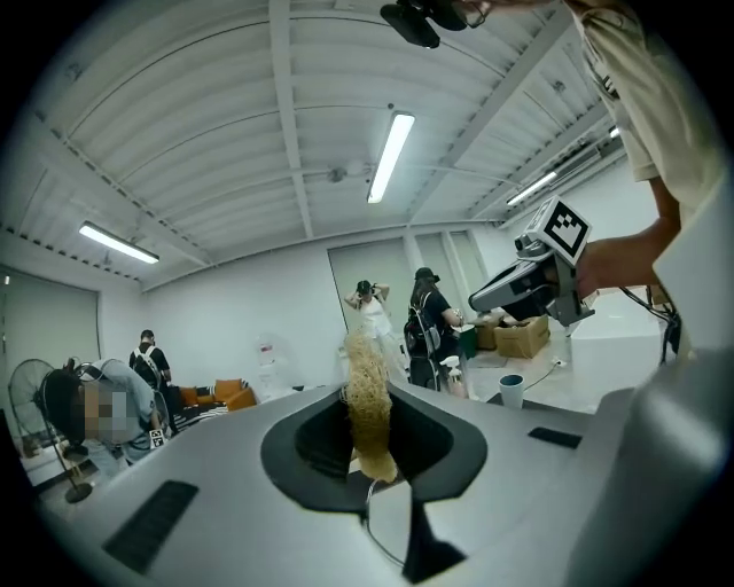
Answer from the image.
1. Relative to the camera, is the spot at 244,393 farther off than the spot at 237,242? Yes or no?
no
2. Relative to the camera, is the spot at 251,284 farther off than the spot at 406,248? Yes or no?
no
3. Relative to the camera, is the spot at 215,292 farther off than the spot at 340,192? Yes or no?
yes
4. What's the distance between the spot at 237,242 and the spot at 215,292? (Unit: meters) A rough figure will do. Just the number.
1.0
